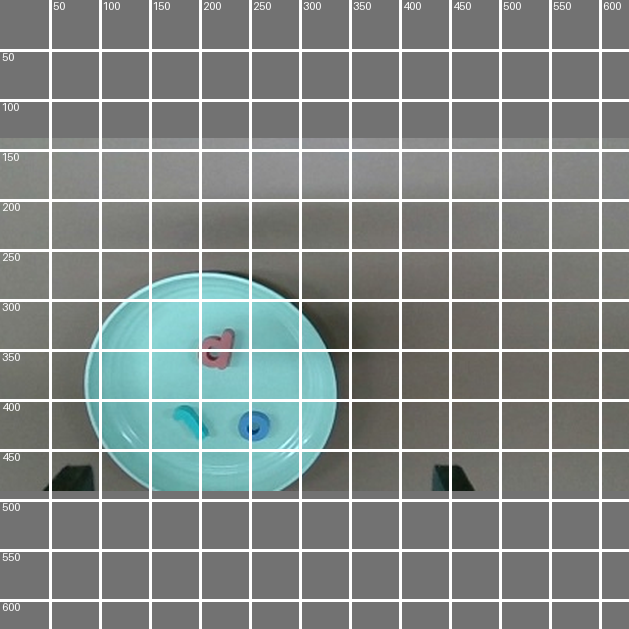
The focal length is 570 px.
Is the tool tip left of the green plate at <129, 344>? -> nope
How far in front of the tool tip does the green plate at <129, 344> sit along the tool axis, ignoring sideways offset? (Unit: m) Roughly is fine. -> 0.29 m
